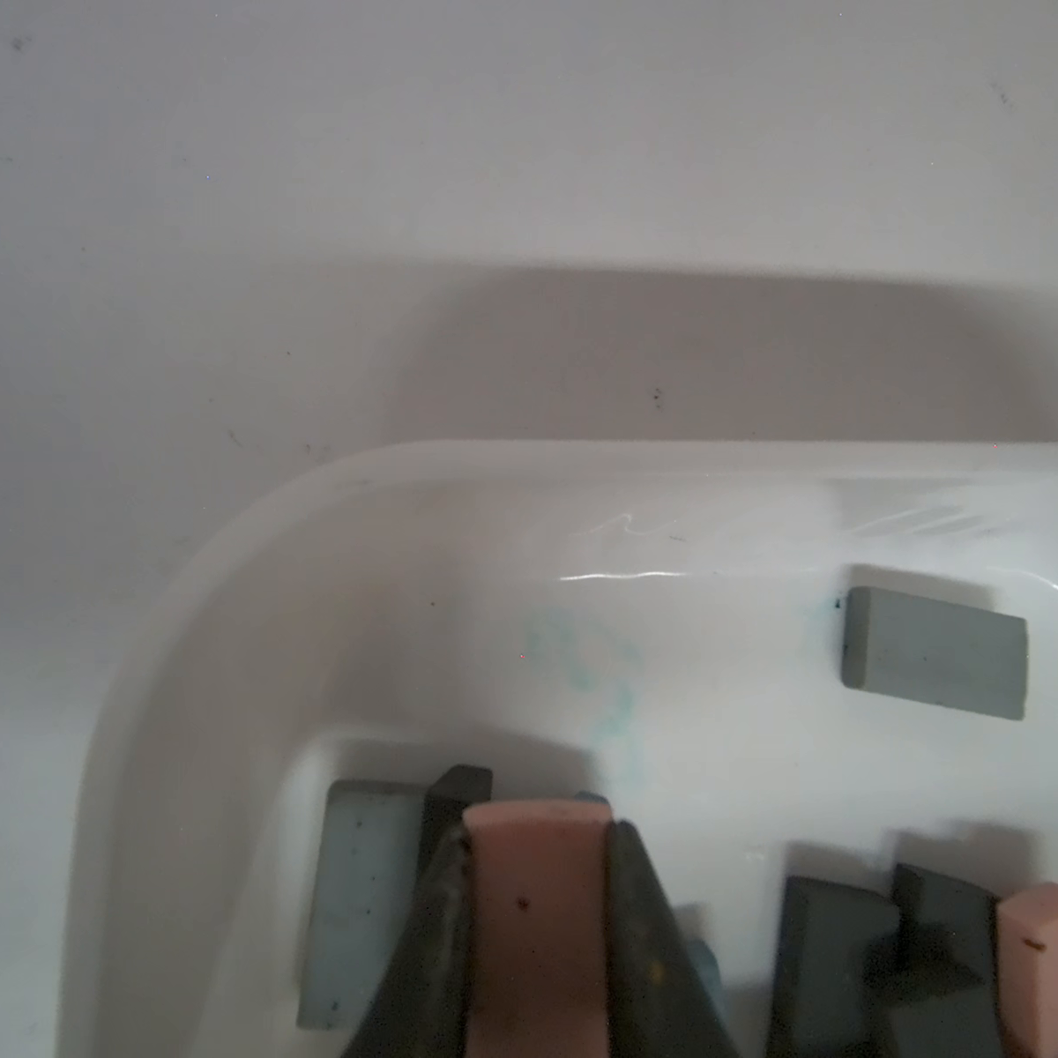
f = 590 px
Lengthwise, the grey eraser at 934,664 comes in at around 0.050 meters.
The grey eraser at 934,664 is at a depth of 0.148 meters.
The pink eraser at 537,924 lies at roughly 0.081 meters from the camera.
